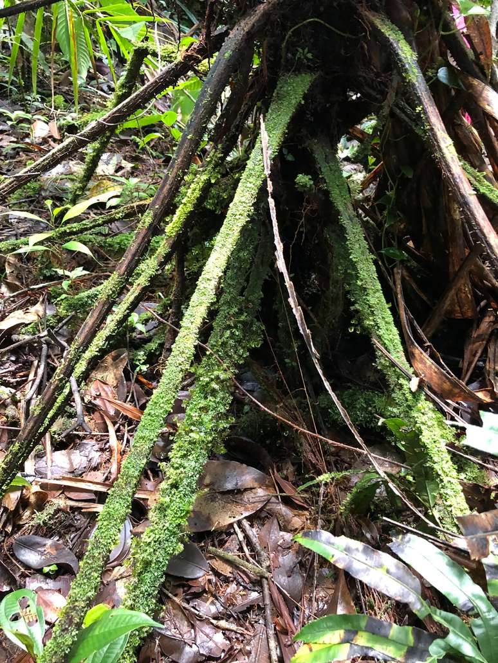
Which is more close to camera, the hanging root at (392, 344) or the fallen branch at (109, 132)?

The hanging root

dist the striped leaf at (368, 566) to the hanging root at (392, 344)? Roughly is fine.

42 cm

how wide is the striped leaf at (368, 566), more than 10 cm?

Nope

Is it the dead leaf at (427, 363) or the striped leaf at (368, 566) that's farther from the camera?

The dead leaf

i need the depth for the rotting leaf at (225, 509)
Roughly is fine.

118 cm

